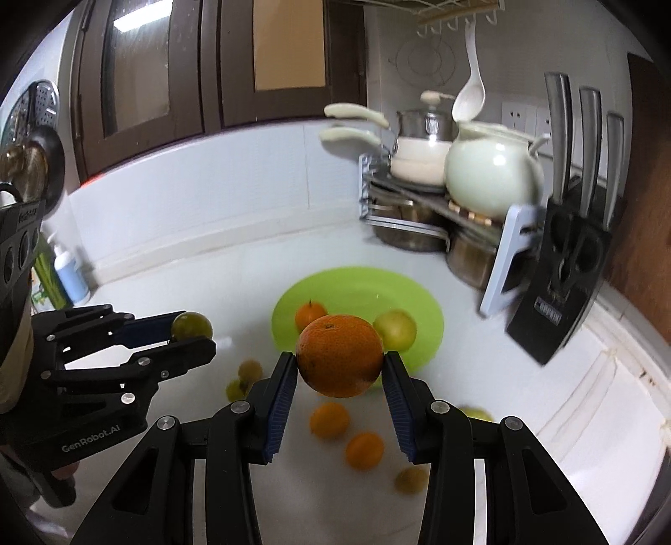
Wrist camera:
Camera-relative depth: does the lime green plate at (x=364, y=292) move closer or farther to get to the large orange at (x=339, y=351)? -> closer
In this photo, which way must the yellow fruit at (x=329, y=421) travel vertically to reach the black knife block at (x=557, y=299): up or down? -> up
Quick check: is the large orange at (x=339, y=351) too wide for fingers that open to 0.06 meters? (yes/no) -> no
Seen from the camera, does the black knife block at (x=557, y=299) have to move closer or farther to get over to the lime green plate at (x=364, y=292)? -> farther
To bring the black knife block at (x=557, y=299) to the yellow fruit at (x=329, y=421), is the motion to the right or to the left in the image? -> left
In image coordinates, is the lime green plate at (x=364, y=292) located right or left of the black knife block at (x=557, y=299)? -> left
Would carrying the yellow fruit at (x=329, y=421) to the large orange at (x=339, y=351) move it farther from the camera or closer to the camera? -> closer
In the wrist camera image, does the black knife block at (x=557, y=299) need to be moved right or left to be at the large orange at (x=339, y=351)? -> left
